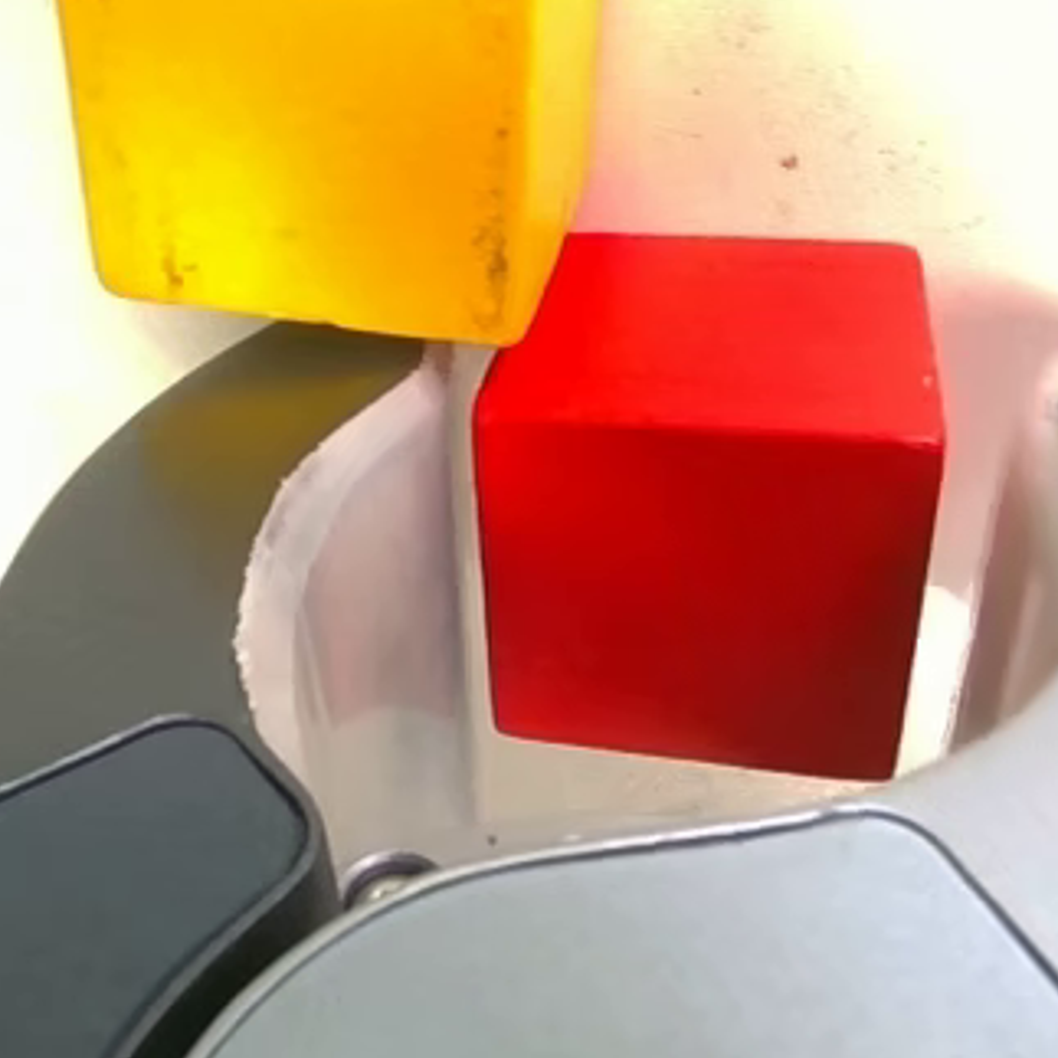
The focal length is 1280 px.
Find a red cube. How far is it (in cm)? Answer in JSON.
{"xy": [712, 437], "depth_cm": 10.6}
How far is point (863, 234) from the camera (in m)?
0.137
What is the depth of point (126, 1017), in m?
0.061
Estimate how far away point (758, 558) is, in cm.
11.0
